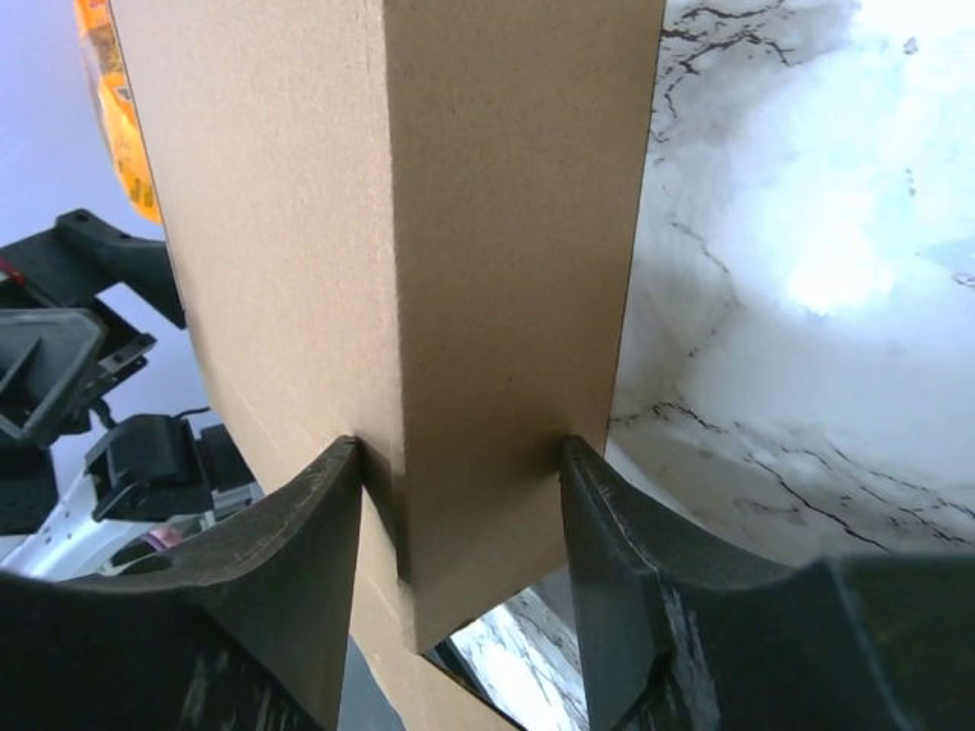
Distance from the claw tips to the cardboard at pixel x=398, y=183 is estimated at 7.6 centimetres.
